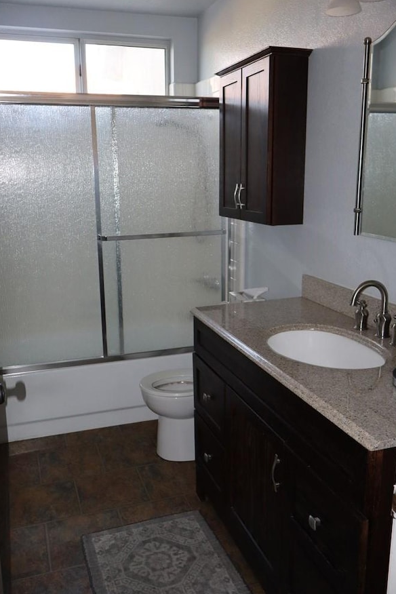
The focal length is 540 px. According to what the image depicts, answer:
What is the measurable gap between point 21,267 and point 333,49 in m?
1.87

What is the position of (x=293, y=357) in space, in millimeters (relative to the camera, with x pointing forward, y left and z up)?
(1984, -354, -221)

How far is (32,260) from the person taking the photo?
291cm

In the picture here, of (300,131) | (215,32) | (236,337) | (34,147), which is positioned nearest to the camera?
(236,337)

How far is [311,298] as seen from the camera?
2403mm

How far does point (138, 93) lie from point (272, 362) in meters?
2.86

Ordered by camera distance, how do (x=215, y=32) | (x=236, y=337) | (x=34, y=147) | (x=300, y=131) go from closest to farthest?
(x=236, y=337) < (x=300, y=131) < (x=34, y=147) < (x=215, y=32)

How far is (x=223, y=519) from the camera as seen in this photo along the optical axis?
83.5 inches

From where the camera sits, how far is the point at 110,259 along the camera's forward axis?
120 inches

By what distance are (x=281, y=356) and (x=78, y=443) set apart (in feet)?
5.64

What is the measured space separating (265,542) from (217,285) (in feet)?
5.93

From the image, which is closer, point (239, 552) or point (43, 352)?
point (239, 552)

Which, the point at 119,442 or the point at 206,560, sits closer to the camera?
the point at 206,560

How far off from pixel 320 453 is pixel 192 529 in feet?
3.47

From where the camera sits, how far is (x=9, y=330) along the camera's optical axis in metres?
2.95

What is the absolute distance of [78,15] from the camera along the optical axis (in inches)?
138

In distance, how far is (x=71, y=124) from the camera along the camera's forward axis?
2821 mm

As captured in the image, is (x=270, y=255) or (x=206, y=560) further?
(x=270, y=255)

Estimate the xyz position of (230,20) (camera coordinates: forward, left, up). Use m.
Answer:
(3.09, -0.19, 1.60)

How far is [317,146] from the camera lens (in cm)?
227

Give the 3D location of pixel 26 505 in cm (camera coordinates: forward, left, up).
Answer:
(239, 76, -92)

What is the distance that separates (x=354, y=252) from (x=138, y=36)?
246cm

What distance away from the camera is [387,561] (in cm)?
121
